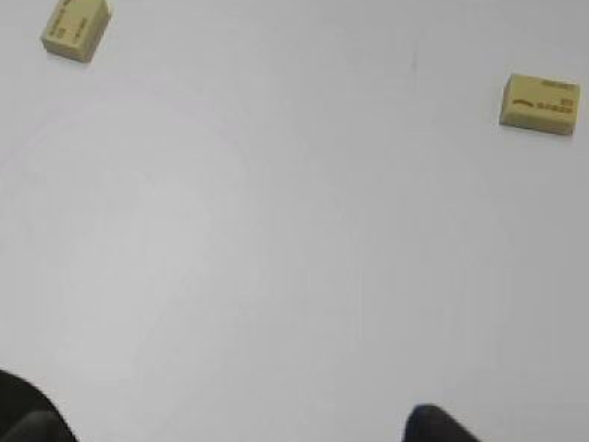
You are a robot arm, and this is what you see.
(1) how wide would u say the eraser at pixel [544, 105] is
(in millimetres)
Solution: 22 mm.
(2) I'm curious how long the eraser at pixel [544, 105] is. (in millimetres)
Solution: 33 mm.
(3) Find the distance between the eraser at pixel [544, 105] and the camera. (in millimetres)
Solution: 338 mm.
